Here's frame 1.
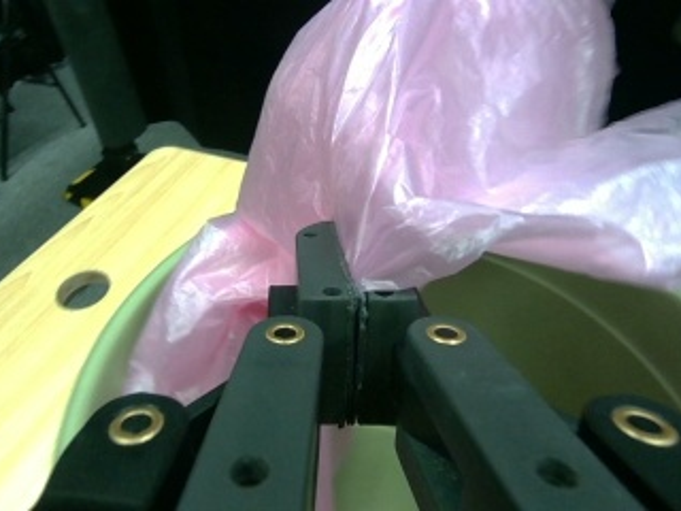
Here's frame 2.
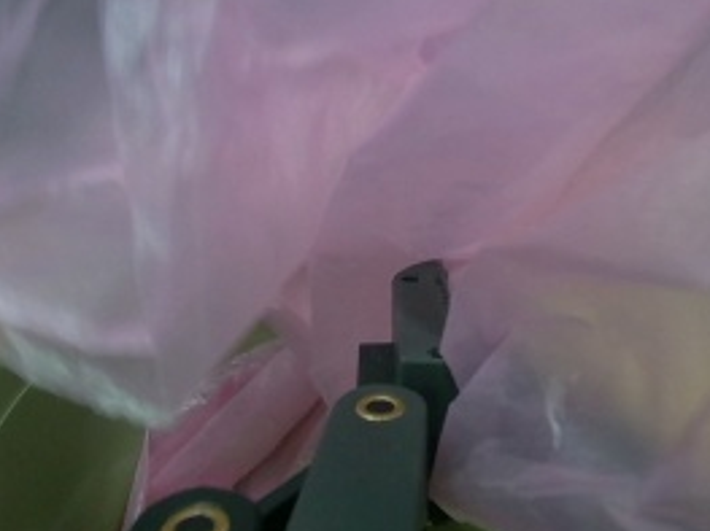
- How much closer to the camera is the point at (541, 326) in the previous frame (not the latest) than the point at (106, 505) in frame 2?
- 4.3 centimetres
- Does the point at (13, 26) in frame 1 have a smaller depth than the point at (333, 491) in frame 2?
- nope
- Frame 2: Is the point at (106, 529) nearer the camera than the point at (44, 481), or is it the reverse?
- the point at (44, 481)
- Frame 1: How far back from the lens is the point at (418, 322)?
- 8.1 centimetres
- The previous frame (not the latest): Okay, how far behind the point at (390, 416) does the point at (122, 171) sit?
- 140.1 centimetres
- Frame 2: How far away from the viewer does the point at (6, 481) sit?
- 20.7 centimetres
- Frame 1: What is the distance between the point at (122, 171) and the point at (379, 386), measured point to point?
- 161.5 centimetres
